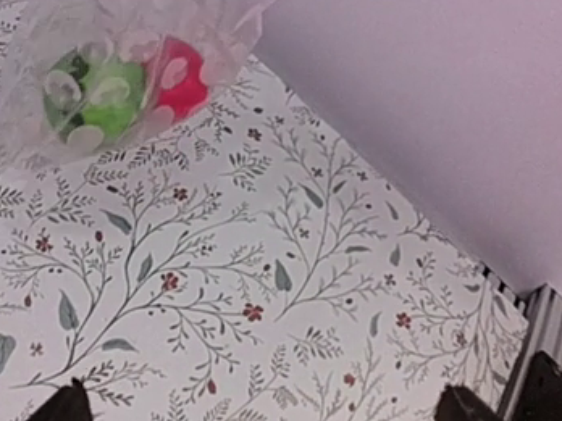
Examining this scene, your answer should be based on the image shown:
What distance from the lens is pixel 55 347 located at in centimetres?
36.9

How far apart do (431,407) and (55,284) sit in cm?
35.1

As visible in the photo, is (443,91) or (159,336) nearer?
(159,336)

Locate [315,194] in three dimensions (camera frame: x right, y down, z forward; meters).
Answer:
(0.036, -0.017, 0.579)

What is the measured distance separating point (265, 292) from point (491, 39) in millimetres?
366

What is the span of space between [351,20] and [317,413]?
17.61 inches

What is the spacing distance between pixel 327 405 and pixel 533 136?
38.3 centimetres

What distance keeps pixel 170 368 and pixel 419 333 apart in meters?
0.258

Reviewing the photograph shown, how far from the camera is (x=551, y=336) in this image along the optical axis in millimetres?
626

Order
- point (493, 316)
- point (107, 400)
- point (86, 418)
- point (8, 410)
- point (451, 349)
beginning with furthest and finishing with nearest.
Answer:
point (493, 316)
point (451, 349)
point (107, 400)
point (8, 410)
point (86, 418)

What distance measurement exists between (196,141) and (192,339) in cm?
20.8

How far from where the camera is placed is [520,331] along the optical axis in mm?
607

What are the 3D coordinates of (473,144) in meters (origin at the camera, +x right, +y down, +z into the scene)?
(0.234, -0.076, 0.638)

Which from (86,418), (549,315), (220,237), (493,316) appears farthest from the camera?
(549,315)

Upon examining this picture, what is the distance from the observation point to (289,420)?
42.4 cm

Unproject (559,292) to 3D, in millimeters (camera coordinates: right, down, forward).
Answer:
(375, 120, 680)

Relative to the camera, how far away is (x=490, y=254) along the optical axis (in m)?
0.705

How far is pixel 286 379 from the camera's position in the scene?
44.3cm

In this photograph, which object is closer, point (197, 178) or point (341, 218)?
point (197, 178)

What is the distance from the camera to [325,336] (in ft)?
1.588

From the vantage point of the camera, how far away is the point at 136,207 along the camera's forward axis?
0.469m

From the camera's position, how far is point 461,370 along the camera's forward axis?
0.530 m

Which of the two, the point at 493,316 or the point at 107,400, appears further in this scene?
the point at 493,316
